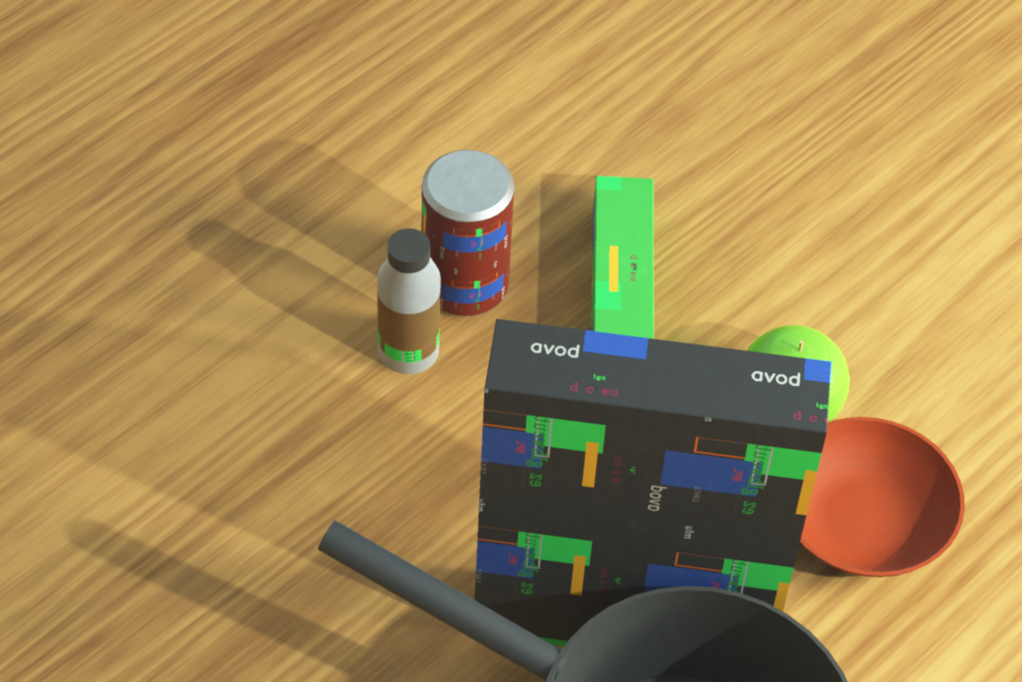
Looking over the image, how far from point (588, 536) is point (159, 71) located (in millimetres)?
627

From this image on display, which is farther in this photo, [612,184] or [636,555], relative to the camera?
[612,184]

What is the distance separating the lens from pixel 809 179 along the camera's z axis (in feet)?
6.484

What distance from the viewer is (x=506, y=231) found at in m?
1.826

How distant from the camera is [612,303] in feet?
6.067

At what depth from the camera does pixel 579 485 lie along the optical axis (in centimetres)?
156.1

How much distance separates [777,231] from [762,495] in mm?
443

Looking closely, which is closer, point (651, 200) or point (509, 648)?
point (509, 648)

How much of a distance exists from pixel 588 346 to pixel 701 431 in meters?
0.084

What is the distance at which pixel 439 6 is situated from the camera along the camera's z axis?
2.070 metres

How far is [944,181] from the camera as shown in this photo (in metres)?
1.980

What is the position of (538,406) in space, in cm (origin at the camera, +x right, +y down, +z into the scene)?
(1.6, 3.9, 149.7)

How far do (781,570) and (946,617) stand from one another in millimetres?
197

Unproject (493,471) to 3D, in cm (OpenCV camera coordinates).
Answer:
(-1.1, 8.0, 156.0)

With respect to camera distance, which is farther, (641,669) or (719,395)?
(641,669)

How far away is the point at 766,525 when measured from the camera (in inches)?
61.76

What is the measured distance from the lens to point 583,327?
6.185 ft
